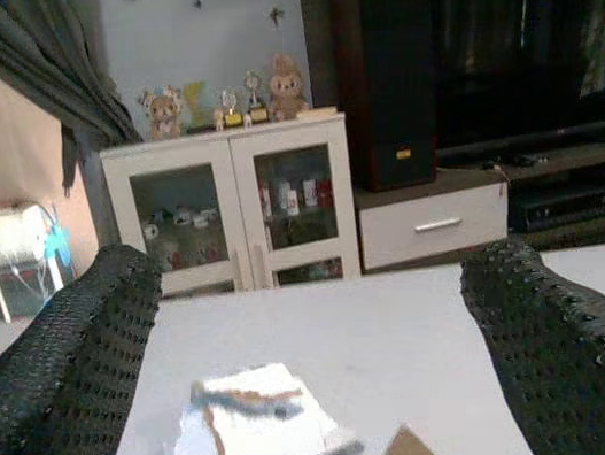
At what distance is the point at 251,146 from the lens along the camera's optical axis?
1196 mm

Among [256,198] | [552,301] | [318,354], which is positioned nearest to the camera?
[552,301]

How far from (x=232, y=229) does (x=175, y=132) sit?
35.2 cm

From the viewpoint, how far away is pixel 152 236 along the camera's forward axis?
1.22m

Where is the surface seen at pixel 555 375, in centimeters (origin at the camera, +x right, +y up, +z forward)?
(4.0, -2.4, 7.6)

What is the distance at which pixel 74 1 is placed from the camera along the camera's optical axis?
1229 millimetres

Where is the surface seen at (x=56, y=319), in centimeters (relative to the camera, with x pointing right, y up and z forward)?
(-3.7, -1.4, 6.7)

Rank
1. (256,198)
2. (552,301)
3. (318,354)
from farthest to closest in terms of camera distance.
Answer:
(256,198) → (318,354) → (552,301)

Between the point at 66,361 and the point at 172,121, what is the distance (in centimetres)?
135.5

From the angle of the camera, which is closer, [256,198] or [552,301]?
[552,301]

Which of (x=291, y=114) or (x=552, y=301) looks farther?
(x=291, y=114)

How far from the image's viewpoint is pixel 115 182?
1.14 meters

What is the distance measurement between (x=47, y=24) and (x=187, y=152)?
536mm

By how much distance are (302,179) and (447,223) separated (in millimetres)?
440

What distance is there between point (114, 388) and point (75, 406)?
1.2 centimetres

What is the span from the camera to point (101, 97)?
1.30m

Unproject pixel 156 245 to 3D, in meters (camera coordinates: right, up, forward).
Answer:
(-0.394, -0.048, 1.234)

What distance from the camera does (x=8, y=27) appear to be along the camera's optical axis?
1187 millimetres

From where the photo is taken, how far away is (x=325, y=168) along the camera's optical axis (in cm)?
127.6

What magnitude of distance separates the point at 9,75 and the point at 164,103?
417 millimetres

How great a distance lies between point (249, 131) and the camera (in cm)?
118.8

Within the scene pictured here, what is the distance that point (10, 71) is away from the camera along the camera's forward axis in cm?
122.8

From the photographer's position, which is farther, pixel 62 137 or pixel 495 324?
pixel 62 137
